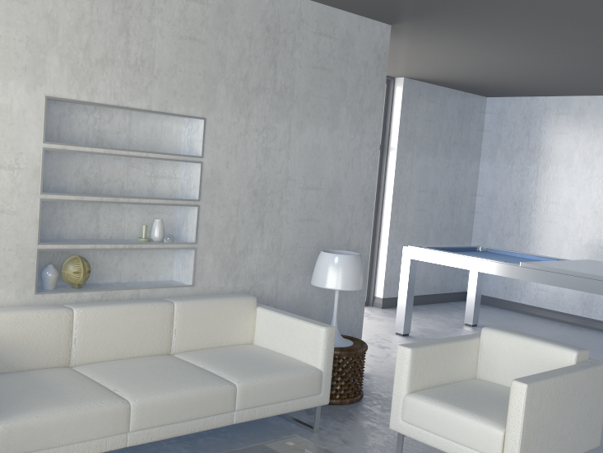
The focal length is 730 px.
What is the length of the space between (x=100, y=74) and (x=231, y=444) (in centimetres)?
201

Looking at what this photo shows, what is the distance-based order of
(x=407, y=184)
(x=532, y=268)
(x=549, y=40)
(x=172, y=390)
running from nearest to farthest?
1. (x=172, y=390)
2. (x=549, y=40)
3. (x=532, y=268)
4. (x=407, y=184)

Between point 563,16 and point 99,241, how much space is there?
3.06 metres

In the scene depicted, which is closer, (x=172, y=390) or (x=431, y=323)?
(x=172, y=390)

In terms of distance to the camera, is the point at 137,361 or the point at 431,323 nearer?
the point at 137,361

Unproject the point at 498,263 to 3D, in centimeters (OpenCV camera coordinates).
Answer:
(160, 30, 586)

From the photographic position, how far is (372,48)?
5086mm

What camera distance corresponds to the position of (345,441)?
3.89 m

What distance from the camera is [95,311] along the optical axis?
368 cm

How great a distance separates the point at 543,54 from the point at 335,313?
9.11 ft

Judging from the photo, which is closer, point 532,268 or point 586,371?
point 586,371

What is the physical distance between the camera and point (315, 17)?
15.5ft

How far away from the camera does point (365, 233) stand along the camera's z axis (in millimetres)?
5256

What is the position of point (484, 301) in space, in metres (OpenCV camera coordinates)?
(2.23, 0.90, 8.75)

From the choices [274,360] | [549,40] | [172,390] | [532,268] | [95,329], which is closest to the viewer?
[172,390]

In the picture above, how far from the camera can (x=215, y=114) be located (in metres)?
4.30

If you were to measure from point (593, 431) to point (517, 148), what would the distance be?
211 inches

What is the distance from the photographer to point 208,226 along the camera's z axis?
4356 mm

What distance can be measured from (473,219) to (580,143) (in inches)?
63.2

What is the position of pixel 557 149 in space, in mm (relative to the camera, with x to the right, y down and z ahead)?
(2865, -862, 8072)

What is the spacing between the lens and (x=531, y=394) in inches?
123

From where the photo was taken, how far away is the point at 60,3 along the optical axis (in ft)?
11.9

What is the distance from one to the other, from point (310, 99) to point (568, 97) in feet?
14.3
